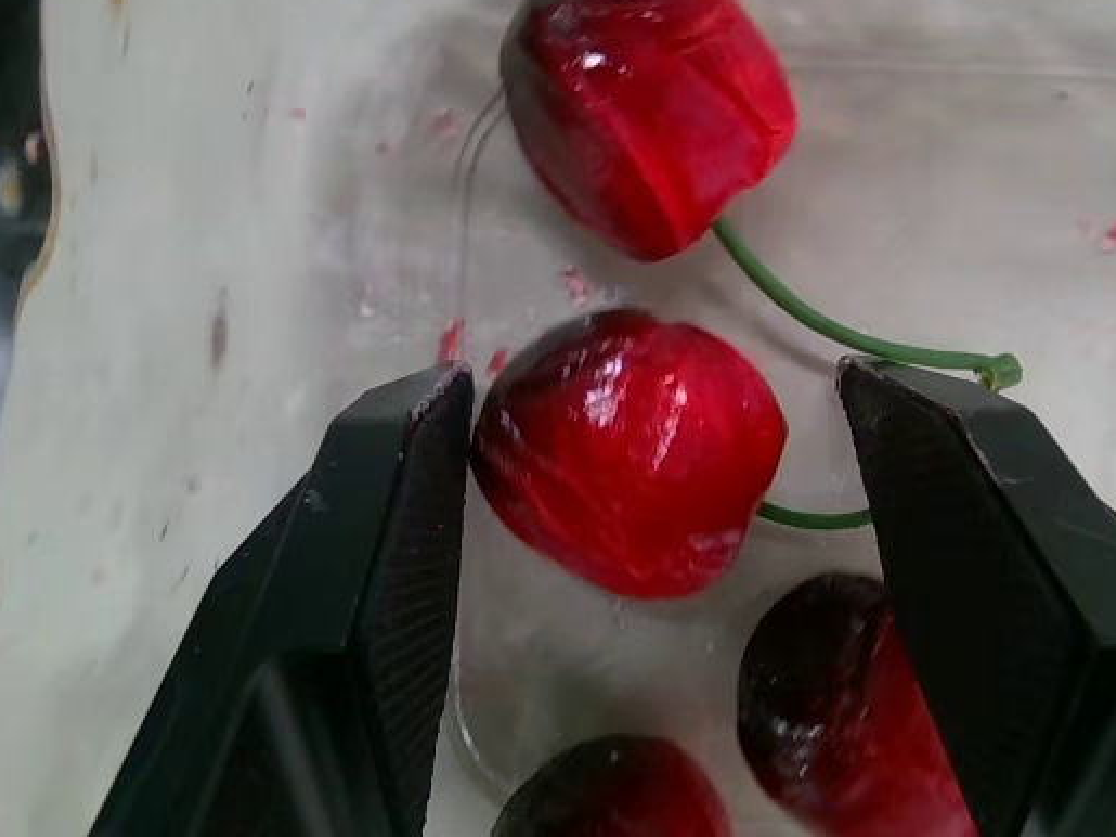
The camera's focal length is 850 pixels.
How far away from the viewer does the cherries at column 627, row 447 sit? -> 0.081 m
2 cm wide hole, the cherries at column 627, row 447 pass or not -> no
